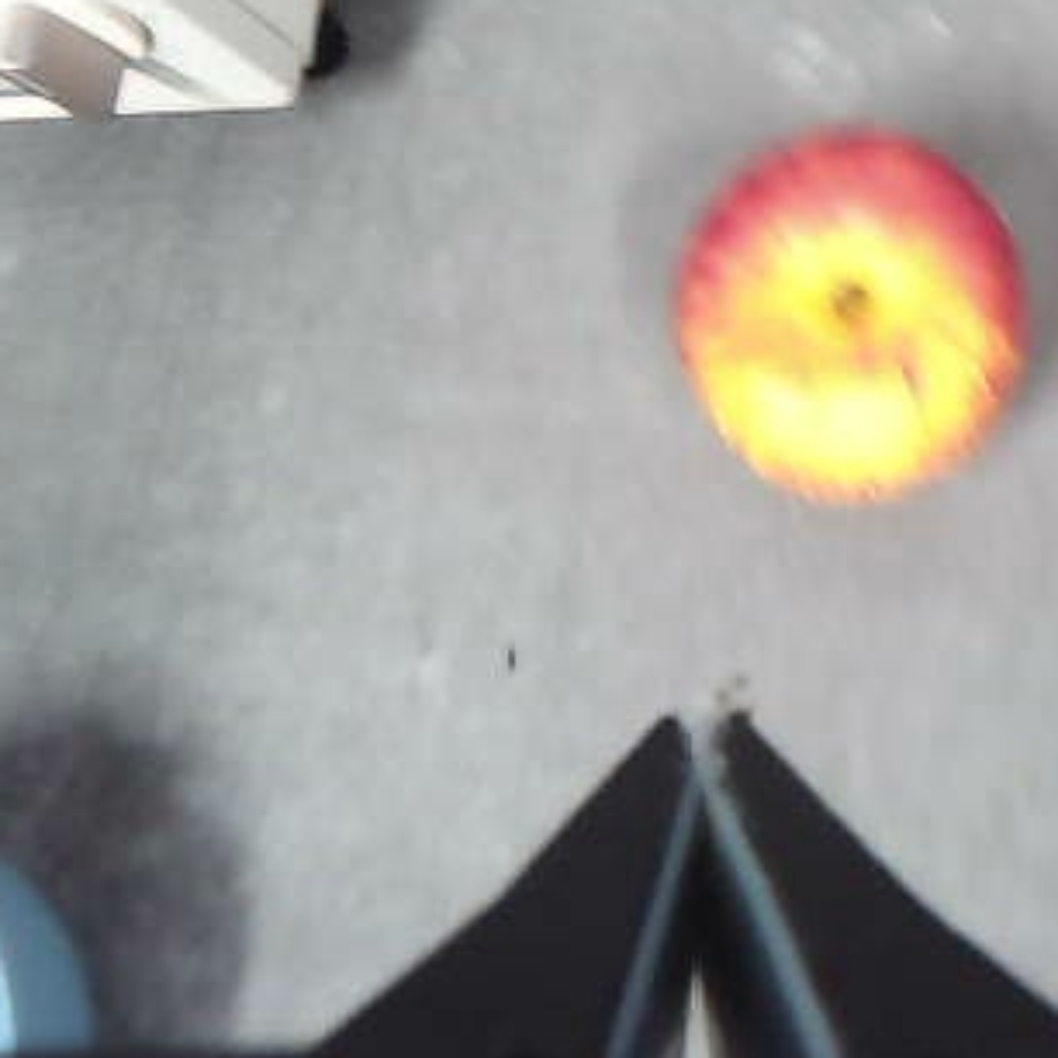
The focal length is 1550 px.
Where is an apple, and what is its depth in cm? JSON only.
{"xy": [855, 285], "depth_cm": 31.2}
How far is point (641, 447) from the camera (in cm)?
38.3
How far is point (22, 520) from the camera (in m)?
0.440
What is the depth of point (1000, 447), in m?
0.354
